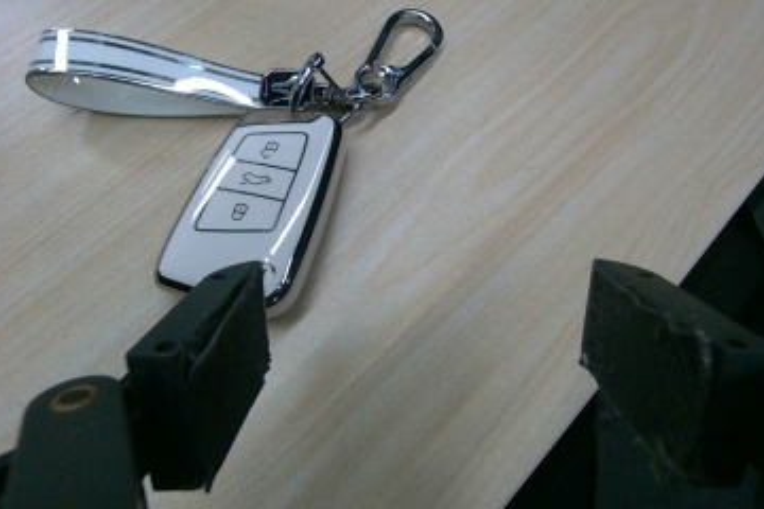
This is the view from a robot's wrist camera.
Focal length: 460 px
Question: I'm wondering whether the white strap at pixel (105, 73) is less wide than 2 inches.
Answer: yes

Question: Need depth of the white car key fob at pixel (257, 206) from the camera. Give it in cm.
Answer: 13 centimeters

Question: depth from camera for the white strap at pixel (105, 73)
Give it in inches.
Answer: 5 inches

